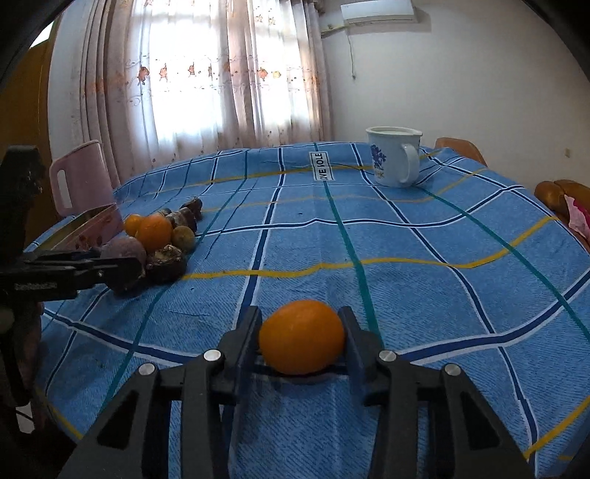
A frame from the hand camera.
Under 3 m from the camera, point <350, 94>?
Yep
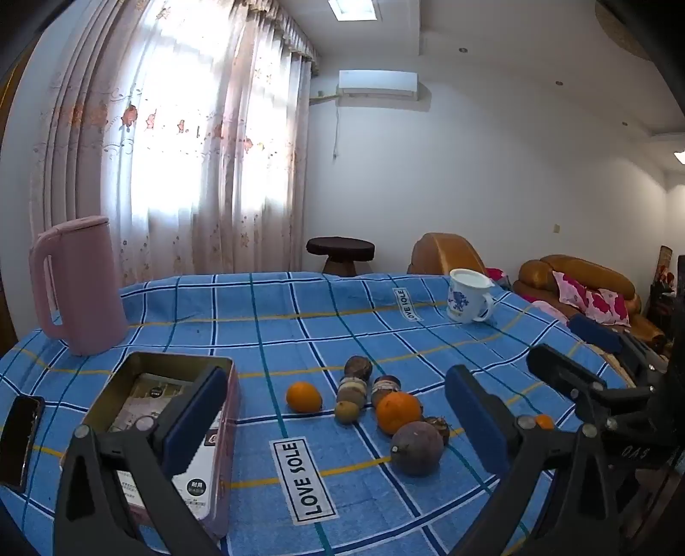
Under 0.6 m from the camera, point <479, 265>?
Nope
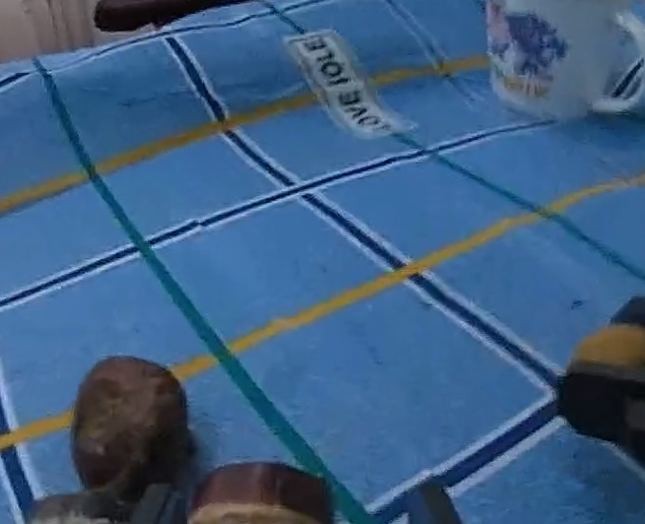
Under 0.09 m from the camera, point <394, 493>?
Nope
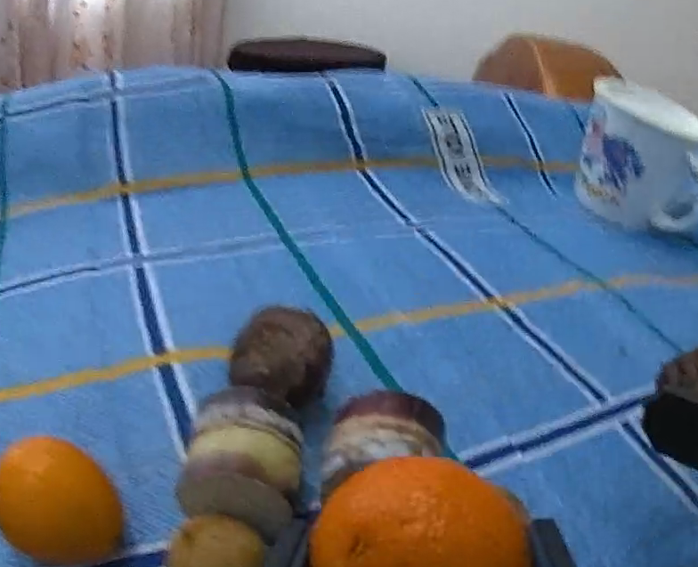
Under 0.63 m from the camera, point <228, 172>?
Yep
